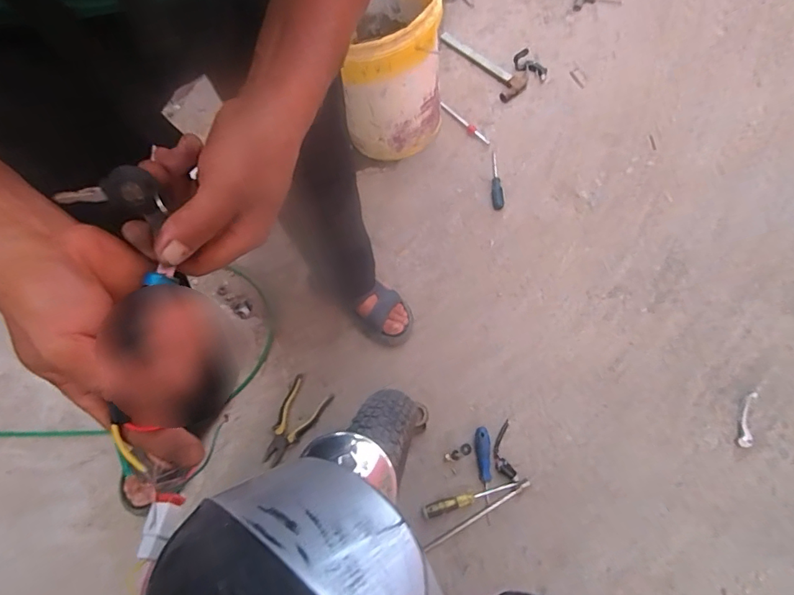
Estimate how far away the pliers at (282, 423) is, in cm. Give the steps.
Opposite edges: (302, 373), (270, 467)
Actual size across the view: about 21.7 cm
Size in pixels = sqrt((302 - 270)^2 + (467 - 373)^2) = 99 px
Focal length: about 450 px
Depth = focal length * actual size / size in pixels = 450 * 21.7 / 99 = 98.6 cm
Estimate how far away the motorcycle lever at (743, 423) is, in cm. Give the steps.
Opposite edges: (750, 392), (744, 448)
Actual size across the view: about 11.2 cm
Size in pixels = sqrt((750 - 744)^2 + (448 - 392)^2) = 56 px
Depth = focal length * actual size / size in pixels = 450 * 11.2 / 56 = 90.0 cm
